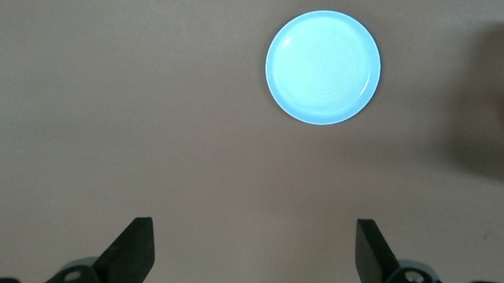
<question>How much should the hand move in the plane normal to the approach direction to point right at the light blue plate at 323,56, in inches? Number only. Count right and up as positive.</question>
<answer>[3, 4]</answer>
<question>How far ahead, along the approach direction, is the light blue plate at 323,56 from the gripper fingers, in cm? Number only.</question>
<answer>42</answer>
